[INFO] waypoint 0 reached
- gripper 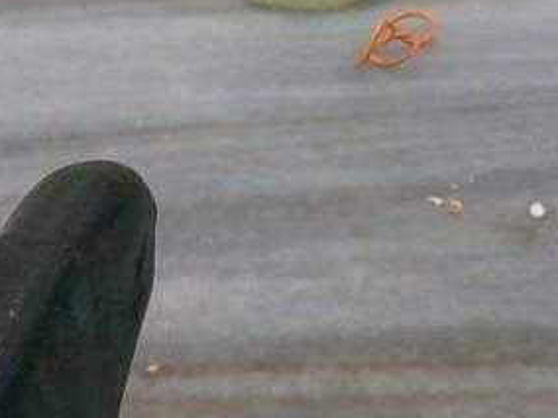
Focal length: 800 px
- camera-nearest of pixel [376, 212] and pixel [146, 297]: pixel [146, 297]
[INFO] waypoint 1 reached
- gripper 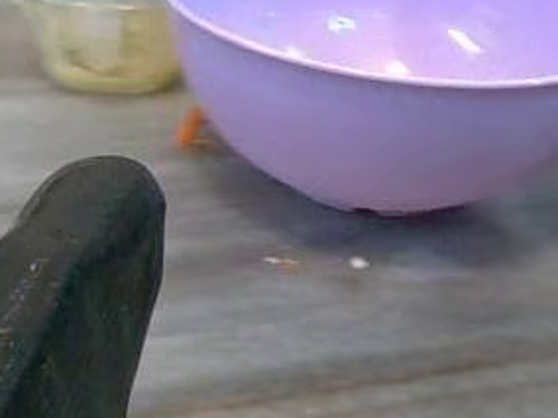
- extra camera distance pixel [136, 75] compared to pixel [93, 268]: 0.216 m
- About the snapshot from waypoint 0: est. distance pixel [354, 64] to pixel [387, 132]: 0.039 m
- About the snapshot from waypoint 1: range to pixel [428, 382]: 0.184 m
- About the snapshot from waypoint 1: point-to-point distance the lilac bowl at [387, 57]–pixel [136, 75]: 0.092 m
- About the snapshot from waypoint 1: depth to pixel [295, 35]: 0.282 m
